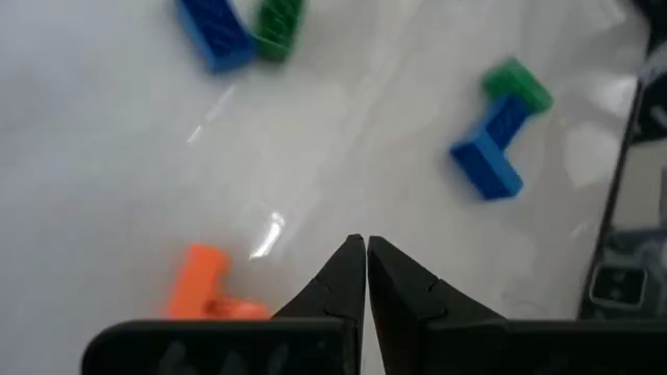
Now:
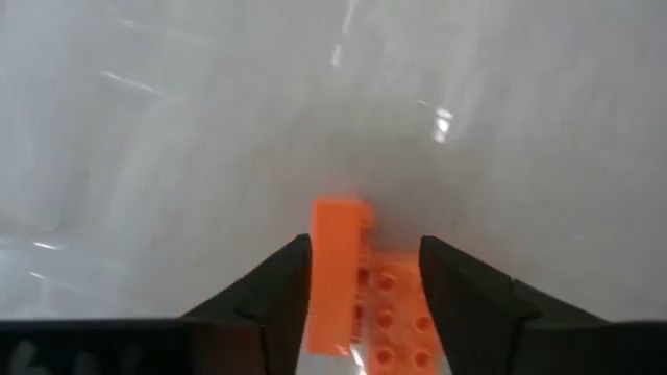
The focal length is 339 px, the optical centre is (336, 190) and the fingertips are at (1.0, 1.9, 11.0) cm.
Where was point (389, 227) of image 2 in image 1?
[231, 279]
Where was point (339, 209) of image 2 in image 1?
[207, 254]
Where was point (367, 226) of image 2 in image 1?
[222, 270]
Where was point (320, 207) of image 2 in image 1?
[194, 250]
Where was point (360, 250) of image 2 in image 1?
[213, 284]
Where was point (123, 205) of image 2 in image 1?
out of view
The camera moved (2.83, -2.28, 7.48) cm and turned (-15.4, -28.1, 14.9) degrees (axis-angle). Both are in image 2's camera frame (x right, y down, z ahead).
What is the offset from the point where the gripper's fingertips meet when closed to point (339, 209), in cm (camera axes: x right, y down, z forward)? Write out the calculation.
Same point in image 1: (207, 254)
Lens distortion: small
With the camera's turn undone = (207, 254) rotated by (15.4, 28.1, -14.9) degrees = (387, 168)
Parallax in x = 387 − 339 = 48 px
Pixels from centre = 387 − 336 = 51 px
Depth = (focal length × move right − pixels from centre × move ahead) ÷ parallax = (339 × 2.83 − 51 × 7.48) ÷ 48 = (959.37 − 381.48) ÷ 48 = 577.89 ÷ 48 = 12.0 cm
Right of the camera = (x − centre x) × depth ÷ focal length = (339 − 336) × 12.0 ÷ 339 = 0.1 cm
Down from the camera = (y − centre y) × depth ÷ focal length = (209 − 190) × 12.0 ÷ 339 = 0.7 cm
From the fingertips = (right, down, depth) − fingertips = (0.1, 0.7, 12.0) − (1.0, 1.9, 11.0) = (-0.9, -1.2, 1.0) cm
Between the fingers? maybe
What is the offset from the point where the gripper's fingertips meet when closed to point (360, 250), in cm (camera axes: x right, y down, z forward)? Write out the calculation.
Same point in image 1: (213, 284)
Lens distortion: small
With the camera's turn undone = (213, 284) rotated by (15.4, 28.1, -14.9) degrees = (400, 193)
Parallax in y = 193 − 250 = -57 px
Pixels from centre = 193 − 190 = 3 px
Depth = (focal length × move down − pixels from centre × move ahead) ÷ parallax = (339 × (-2.28) − 3 × 7.48) ÷ (-57) = (-772.92 − 22.44) ÷ (-57) = -795.36 ÷ (-57) = 14.0 cm
Right of the camera = (x − centre x) × depth ÷ focal length = (360 − 336) × 14.0 ÷ 339 = 1.0 cm
Down from the camera = (y − centre y) × depth ÷ focal length = (250 − 190) × 14.0 ÷ 339 = 2.5 cm
From the fingertips = (right, down, depth) − fingertips = (1.0, 2.5, 14.0) − (1.0, 1.9, 11.0) = (0.0, 0.6, 3.0) cm
Between the fingers? no
